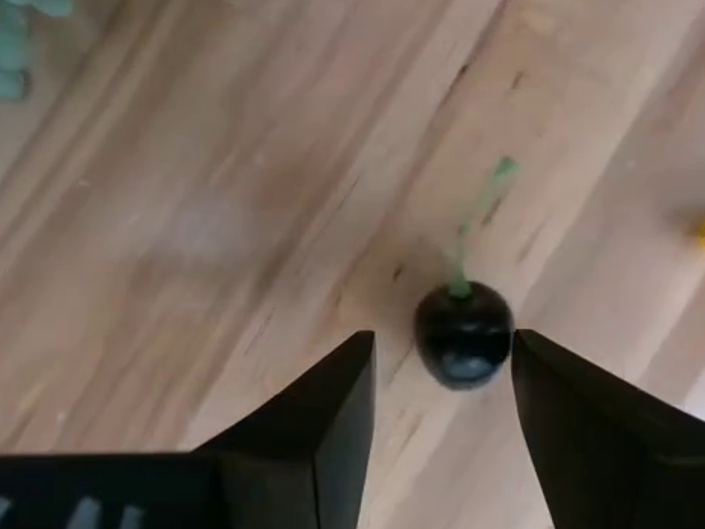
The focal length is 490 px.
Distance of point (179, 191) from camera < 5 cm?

Nope

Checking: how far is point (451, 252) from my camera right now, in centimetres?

12.2

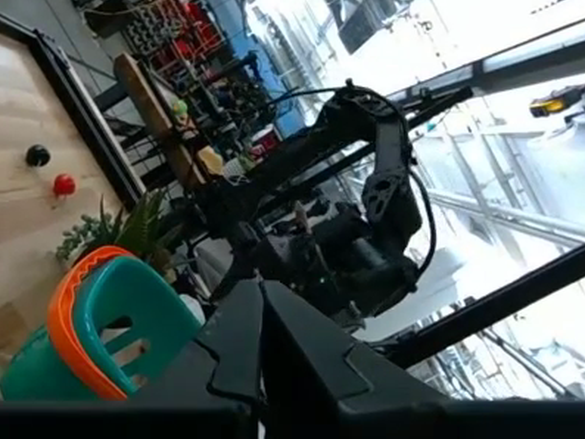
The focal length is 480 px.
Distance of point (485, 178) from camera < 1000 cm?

Yep

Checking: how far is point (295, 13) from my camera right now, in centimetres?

465.3

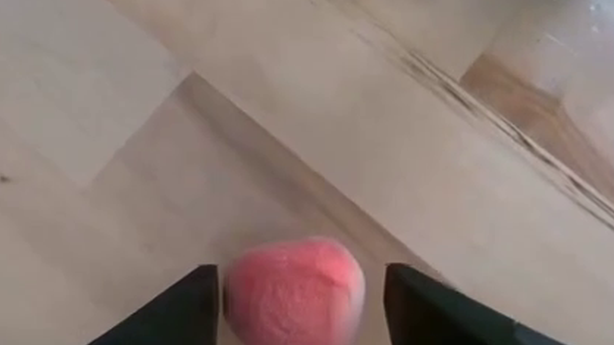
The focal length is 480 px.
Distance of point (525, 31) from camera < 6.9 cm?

Nope

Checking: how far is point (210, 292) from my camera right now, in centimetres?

8.9

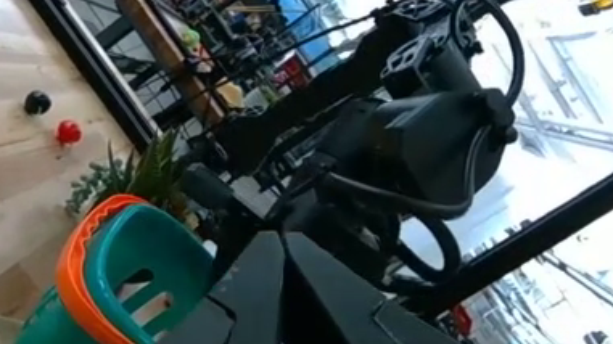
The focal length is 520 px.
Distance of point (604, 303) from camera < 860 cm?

Yep

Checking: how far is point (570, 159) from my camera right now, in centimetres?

406.9

